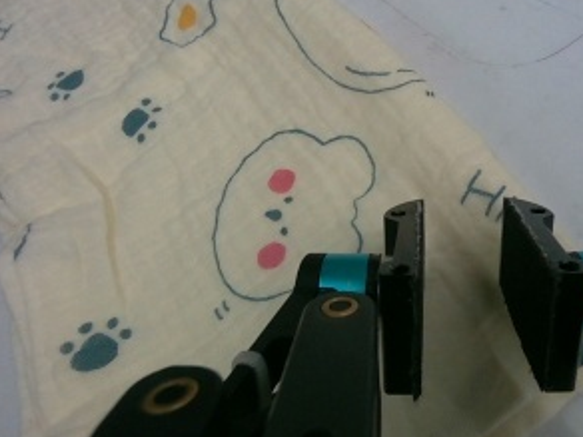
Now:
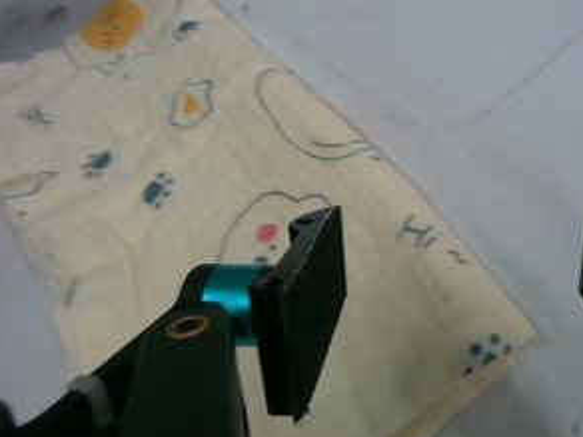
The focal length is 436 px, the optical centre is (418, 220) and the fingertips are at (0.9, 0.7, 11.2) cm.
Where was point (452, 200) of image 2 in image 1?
[520, 153]
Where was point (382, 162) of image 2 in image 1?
[437, 100]
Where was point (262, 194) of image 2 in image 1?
[277, 132]
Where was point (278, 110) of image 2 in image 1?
[301, 27]
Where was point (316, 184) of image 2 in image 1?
[349, 123]
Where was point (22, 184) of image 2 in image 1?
out of view
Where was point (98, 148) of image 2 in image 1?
[68, 65]
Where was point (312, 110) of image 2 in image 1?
[347, 28]
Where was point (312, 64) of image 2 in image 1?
out of view
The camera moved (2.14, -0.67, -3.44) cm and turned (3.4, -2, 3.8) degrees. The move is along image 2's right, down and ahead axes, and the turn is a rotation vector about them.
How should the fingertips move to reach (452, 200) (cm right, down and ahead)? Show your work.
Match in image 1: (520, 153)
Lens distortion: small
With the camera's turn undone = (520, 153) rotated by (-3.4, 2, -3.8) degrees = (531, 172)
Shift in x = 531 - 452 = 79 px
Pixels from centre = 531 - 418 = 113 px
Depth = (focal length · move right - pixels from centre · move ahead) / shift = (436 · 2.14 - 113 · (-3.44)) / 79 = (933.04 - (-388.72)) / 79 = 1321.76 / 79 = 16.7 cm
Right of the camera = (x - centre x) · depth / focal length = (452 - 418) · 16.7 / 436 = 1.3 cm
Down from the camera = (y - centre y) · depth / focal length = (200 - 220) · 16.7 / 436 = -0.8 cm
Offset = (right, down, depth) - fingertips = (1.3, -0.8, 16.7) - (0.9, 0.7, 11.2) = (0.4, -1.5, 5.5) cm
Is that point where the fingertips would close? no
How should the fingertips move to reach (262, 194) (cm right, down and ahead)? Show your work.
Match in image 1: (277, 132)
Lens distortion: small
With the camera's turn undone = (277, 132) rotated by (-3.4, 2, -3.8) degrees = (290, 168)
Shift in x = 290 - 262 = 28 px
Pixels from centre = 290 - 418 = -128 px
Depth = (focal length · move right - pixels from centre · move ahead) / shift = (436 · 2.14 - (-128) · (-3.44)) / 28 = (933.04 - 440.32) / 28 = 492.72 / 28 = 17.6 cm
Right of the camera = (x - centre x) · depth / focal length = (262 - 418) · 17.6 / 436 = -6.3 cm
Down from the camera = (y - centre y) · depth / focal length = (194 - 220) · 17.6 / 436 = -1.0 cm
Offset = (right, down, depth) - fingertips = (-6.3, -1.0, 17.6) - (0.9, 0.7, 11.2) = (-7.2, -1.7, 6.4) cm
Is that point where the fingertips would close? no
